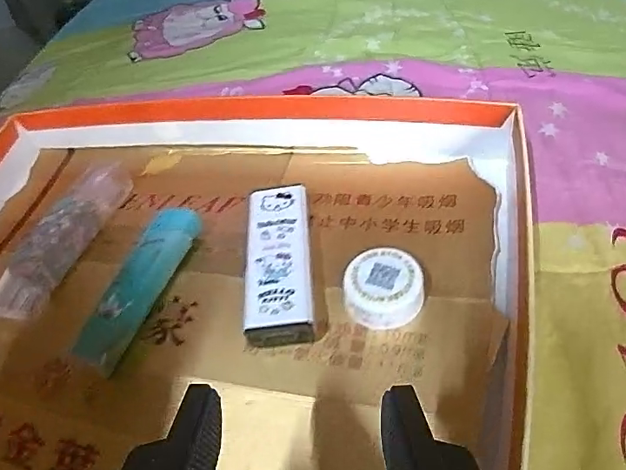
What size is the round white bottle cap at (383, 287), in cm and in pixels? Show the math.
Physical size ≈ 3.1 cm
Endpoints: (383, 247), (383, 329)
Apparent size = 329 - 247 = 82 px
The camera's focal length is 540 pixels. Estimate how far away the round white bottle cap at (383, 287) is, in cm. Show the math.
Distance from the camera = focal length · physical size / apparent size = 540 · 3.1 / 82 = 20.4 cm
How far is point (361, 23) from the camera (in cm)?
35.2
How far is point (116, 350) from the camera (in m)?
0.200
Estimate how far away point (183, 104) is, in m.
0.267
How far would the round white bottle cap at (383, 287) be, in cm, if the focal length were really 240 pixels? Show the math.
Distance from the camera = focal length · physical size / apparent size = 240 · 3.1 / 82 = 9.1 cm
